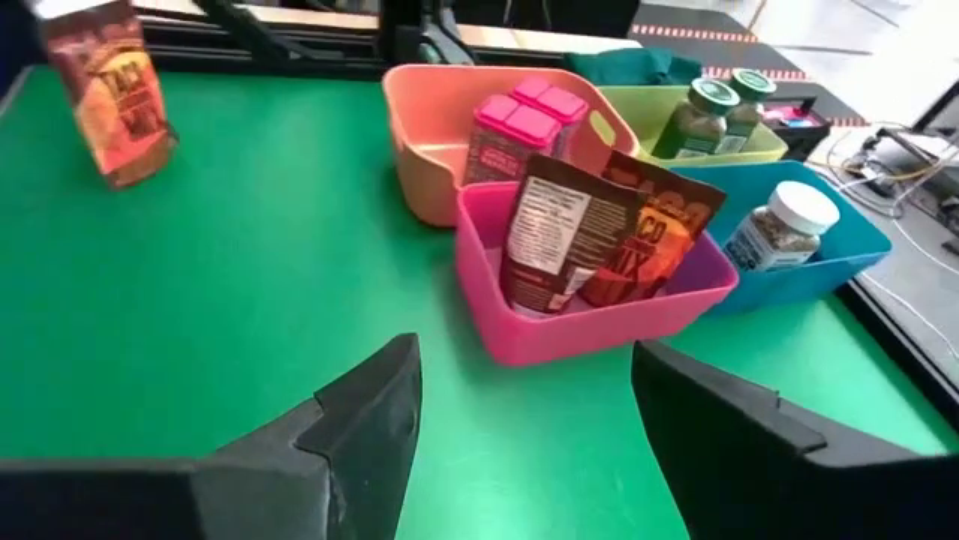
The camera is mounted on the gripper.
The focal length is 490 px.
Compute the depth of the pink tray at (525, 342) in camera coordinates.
12.0 inches.
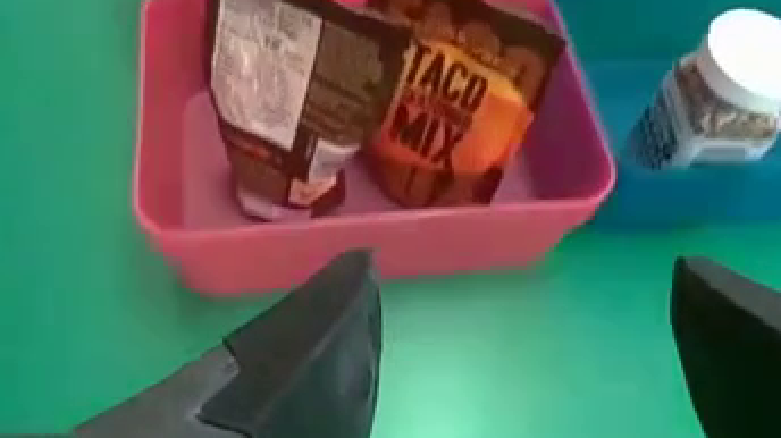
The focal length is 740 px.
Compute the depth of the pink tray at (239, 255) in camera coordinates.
10.8 inches.
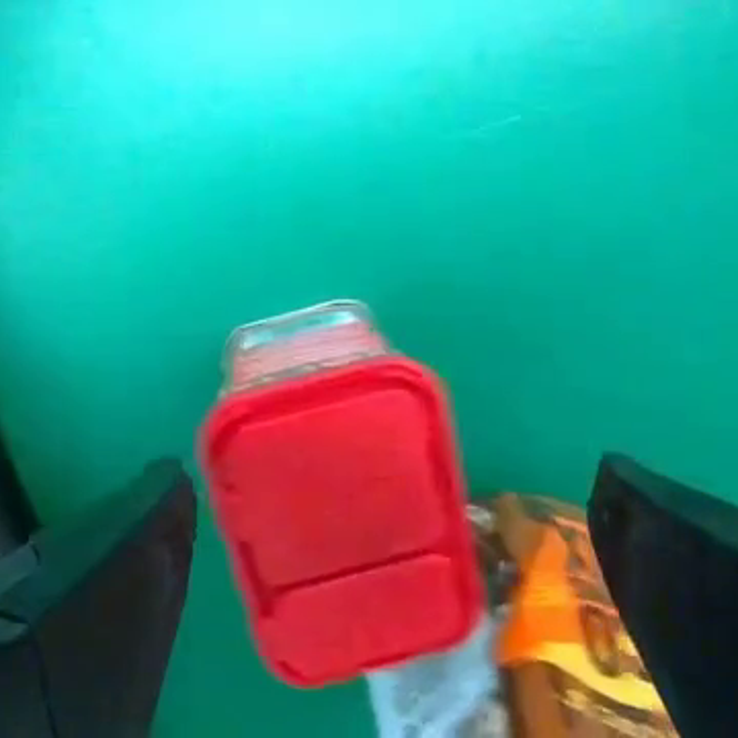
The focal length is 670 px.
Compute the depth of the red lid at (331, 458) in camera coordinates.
5.0 inches.
